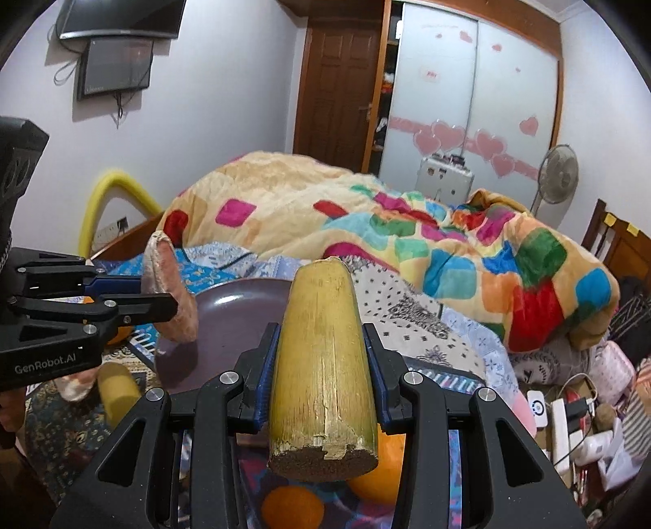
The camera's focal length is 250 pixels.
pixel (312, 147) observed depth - 249 centimetres
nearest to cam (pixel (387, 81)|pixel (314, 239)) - pixel (314, 239)
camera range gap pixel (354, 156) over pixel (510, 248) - 185 centimetres
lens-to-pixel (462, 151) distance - 152 centimetres
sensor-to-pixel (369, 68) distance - 184 centimetres
